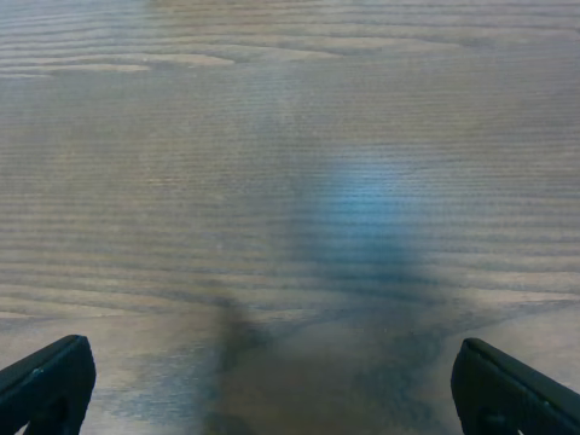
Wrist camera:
Query: I need to know: is pixel column 479, row 28 nearer the camera than pixel column 335, row 140 is? (yes/no)
Result: no
Query: How far do you reckon pixel column 479, row 28 is from pixel column 204, row 297? A rough figure will do.
Result: ~266 mm
Query: I wonder if pixel column 329, row 79 is further away from the camera than pixel column 204, row 297. (yes/no)
Result: yes
Query: Depth ordering question: pixel column 4, row 169 in front of pixel column 445, row 360 relative to the camera? (yes/no)
Result: no
Query: Let me know the depth of pixel column 251, row 238. A rough figure will do.
Result: ~208 mm
Query: Please give distance of pixel column 251, row 238 from pixel column 329, row 79. A rough figure will do.
Result: ~128 mm
